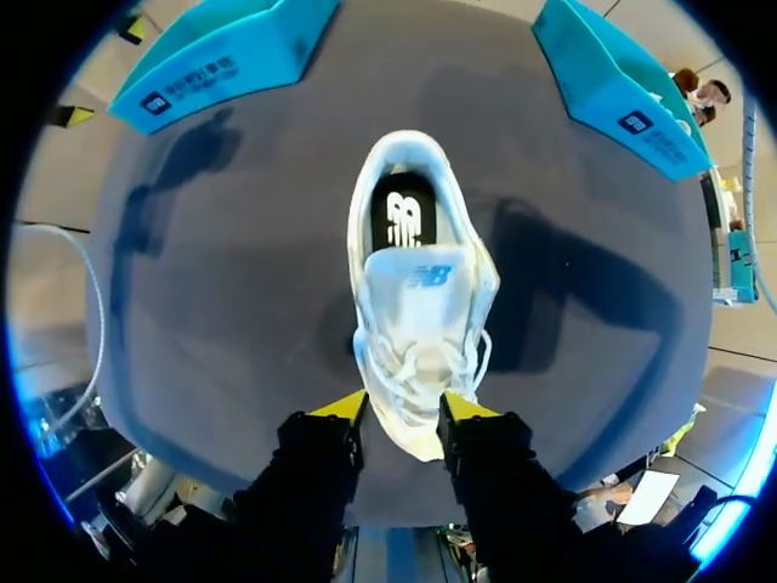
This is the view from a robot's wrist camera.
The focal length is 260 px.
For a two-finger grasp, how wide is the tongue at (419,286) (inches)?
2.4 inches
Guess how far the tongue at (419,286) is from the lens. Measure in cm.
14.8 centimeters
